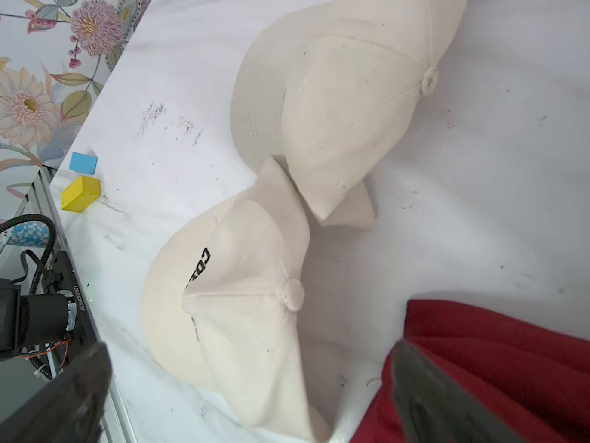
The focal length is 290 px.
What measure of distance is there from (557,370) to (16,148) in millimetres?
747

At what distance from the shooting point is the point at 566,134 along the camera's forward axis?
0.203 m

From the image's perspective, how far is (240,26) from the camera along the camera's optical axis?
0.333 meters

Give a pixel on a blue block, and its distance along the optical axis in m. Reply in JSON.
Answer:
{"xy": [82, 161], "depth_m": 0.423}

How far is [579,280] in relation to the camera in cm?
19.5

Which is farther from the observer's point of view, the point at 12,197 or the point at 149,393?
the point at 12,197

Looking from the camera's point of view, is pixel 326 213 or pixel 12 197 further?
pixel 12 197

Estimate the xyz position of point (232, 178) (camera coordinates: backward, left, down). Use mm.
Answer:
(-309, 71, -45)

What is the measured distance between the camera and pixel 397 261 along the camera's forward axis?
23.4 centimetres

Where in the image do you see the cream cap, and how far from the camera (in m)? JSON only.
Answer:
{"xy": [240, 307], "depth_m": 0.157}

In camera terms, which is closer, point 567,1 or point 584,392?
point 584,392

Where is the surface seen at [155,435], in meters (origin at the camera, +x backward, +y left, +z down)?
(-0.308, 0.152, 0.215)

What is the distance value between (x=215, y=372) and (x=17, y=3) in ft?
1.882

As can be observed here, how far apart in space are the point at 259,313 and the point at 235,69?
28.4 centimetres

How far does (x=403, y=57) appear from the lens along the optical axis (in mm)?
155

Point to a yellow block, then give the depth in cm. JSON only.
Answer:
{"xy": [80, 192], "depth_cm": 38.8}

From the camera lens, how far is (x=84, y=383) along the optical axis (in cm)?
7.7

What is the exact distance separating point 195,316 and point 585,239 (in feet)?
0.771

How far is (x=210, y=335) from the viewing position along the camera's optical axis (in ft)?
0.585

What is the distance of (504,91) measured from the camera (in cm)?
21.8
